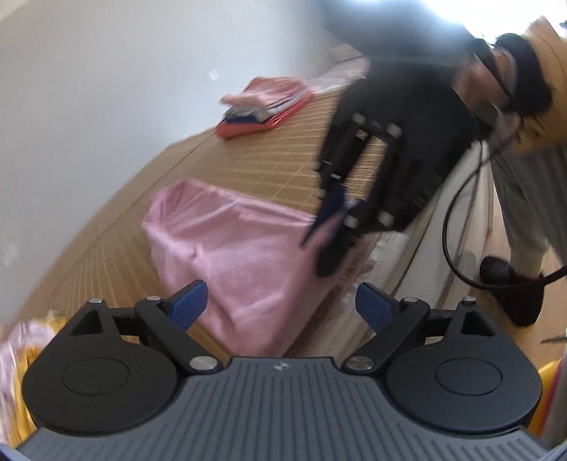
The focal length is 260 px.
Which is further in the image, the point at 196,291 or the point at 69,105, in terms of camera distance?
the point at 69,105

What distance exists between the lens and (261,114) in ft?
2.056

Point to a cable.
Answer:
(444,233)

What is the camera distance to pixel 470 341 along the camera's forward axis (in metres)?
0.061

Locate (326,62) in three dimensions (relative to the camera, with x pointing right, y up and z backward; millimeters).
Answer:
(530, 1985, -2807)

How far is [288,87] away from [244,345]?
658mm

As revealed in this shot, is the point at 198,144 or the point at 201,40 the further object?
the point at 201,40

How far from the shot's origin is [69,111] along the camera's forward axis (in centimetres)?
121.5

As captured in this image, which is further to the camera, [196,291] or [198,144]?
[198,144]

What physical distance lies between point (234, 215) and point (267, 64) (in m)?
2.442

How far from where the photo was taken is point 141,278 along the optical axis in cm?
38.5

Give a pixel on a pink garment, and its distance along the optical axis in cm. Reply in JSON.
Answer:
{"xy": [226, 244], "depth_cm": 32.2}

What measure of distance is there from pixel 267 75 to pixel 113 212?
196.7 cm

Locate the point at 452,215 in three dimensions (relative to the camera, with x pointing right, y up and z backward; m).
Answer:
(0.184, 0.009, -0.249)

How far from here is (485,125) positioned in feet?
0.528

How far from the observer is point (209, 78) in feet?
6.214

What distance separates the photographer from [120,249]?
550mm

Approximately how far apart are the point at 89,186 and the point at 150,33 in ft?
4.091

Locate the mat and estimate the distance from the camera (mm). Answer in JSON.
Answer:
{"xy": [255, 159], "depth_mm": 525}

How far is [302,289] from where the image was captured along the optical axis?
207 mm
